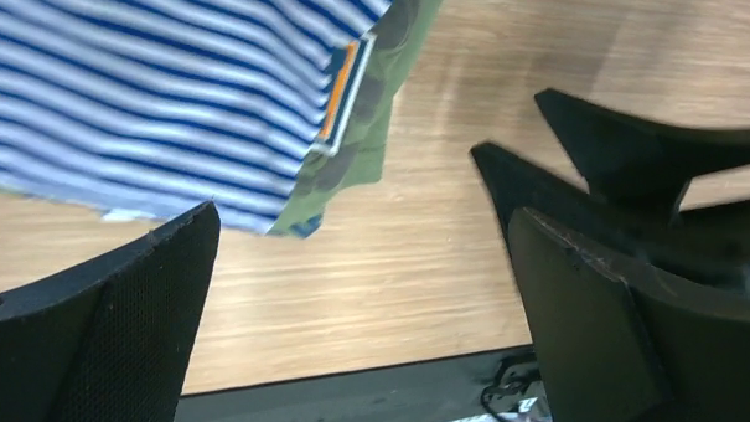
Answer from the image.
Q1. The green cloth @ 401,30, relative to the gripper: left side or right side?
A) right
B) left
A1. A

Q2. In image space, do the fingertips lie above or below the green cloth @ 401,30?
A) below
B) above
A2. A

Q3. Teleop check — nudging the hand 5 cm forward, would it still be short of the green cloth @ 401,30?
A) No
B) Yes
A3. B

